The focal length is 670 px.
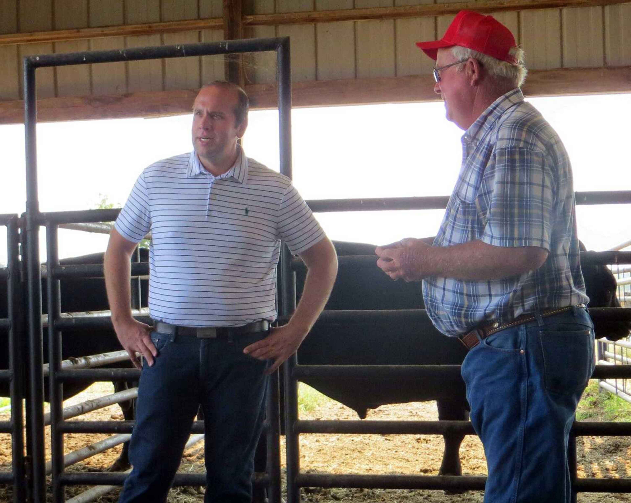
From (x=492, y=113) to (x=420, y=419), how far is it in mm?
3679

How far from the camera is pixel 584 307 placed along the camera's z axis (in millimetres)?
1458

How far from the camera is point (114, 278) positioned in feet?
6.33

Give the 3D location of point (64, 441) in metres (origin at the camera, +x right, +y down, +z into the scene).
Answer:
(-1.64, 1.25, 4.37)

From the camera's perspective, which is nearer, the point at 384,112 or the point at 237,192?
the point at 237,192

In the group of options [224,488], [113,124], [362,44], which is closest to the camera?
[224,488]

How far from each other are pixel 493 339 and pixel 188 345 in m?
0.81

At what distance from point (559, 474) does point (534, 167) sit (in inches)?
23.7

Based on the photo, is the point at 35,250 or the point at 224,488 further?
the point at 35,250

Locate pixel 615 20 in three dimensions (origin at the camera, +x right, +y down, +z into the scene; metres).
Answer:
(3.14, -2.42, 7.00)

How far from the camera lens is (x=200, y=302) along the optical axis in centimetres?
179

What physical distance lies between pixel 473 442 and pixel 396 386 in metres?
1.13

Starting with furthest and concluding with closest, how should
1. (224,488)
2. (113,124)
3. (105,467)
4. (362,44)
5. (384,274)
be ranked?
1. (113,124)
2. (362,44)
3. (105,467)
4. (384,274)
5. (224,488)

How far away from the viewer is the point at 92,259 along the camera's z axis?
12.0 ft

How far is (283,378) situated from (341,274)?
29.2 inches

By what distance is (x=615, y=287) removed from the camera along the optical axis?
3061 millimetres

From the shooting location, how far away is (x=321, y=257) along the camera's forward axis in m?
1.97

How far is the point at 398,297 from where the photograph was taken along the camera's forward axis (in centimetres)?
308

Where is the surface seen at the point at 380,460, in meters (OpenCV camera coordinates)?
(0.37, 1.17, 3.75)

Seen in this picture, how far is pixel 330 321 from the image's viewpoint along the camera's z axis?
7.49 ft

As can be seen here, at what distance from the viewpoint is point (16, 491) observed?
2.42 meters

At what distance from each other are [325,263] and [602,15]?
252 inches

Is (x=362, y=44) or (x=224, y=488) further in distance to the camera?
(x=362, y=44)
